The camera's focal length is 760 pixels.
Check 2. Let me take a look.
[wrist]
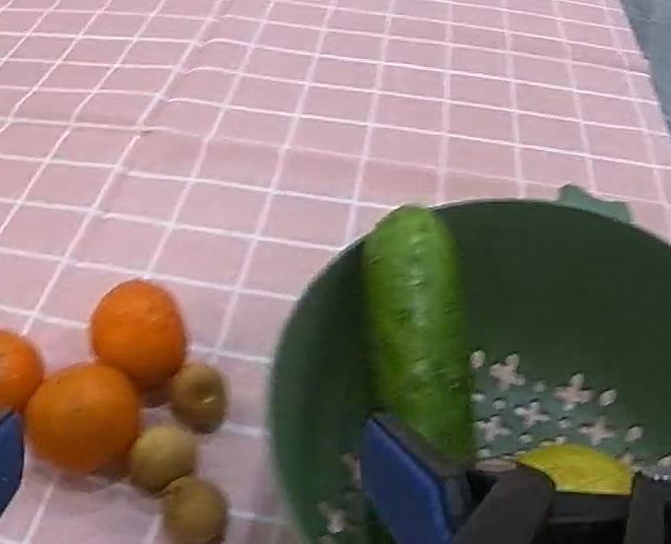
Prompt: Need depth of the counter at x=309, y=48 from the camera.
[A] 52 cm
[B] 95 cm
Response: [A] 52 cm

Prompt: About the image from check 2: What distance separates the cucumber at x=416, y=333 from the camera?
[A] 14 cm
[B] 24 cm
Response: [B] 24 cm

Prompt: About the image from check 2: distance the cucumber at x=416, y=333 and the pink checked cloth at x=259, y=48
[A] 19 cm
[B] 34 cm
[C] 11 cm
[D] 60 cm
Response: [B] 34 cm

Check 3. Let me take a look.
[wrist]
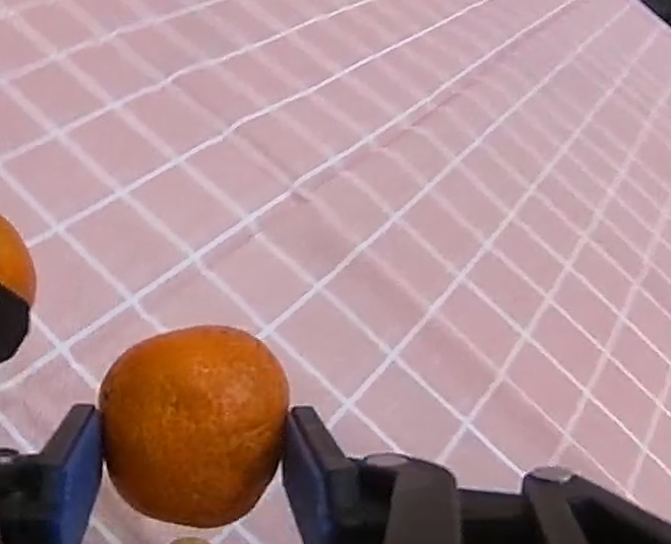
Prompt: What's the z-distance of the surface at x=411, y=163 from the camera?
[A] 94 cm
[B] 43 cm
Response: [B] 43 cm

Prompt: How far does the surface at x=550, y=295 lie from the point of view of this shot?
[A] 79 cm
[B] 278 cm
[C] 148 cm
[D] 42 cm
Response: [D] 42 cm

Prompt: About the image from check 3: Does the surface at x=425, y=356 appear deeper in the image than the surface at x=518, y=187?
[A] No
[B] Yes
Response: [A] No

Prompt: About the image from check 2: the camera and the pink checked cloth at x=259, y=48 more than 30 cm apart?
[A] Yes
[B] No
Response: [A] Yes

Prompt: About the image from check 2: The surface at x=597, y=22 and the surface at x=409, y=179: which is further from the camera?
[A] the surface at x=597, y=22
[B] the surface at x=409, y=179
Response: [A] the surface at x=597, y=22

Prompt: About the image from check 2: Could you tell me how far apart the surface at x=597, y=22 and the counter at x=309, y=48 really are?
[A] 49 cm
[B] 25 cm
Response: [B] 25 cm

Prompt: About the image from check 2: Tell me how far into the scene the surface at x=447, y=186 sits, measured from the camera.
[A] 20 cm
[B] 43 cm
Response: [B] 43 cm

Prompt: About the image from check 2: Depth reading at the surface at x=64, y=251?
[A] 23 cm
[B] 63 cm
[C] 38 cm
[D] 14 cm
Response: [C] 38 cm

